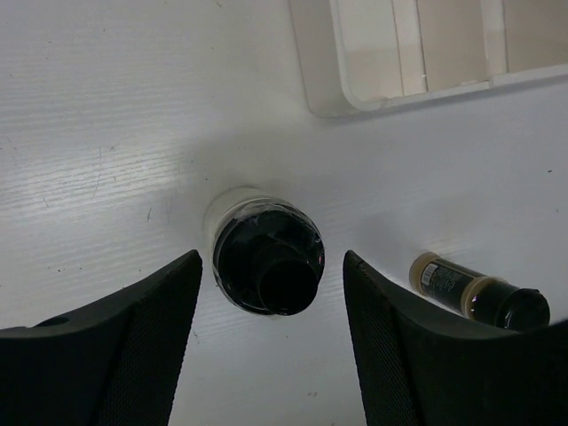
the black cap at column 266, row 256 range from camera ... 15.5 cm
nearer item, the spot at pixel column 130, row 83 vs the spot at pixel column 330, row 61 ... the spot at pixel column 330, row 61
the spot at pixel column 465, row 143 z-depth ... 31.6 cm
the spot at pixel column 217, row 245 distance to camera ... 16.8 cm
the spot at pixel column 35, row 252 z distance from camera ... 24.2 cm
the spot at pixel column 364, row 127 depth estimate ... 28.9 cm
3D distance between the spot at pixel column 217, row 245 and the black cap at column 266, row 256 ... 2.8 cm
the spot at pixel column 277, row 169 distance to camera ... 27.6 cm
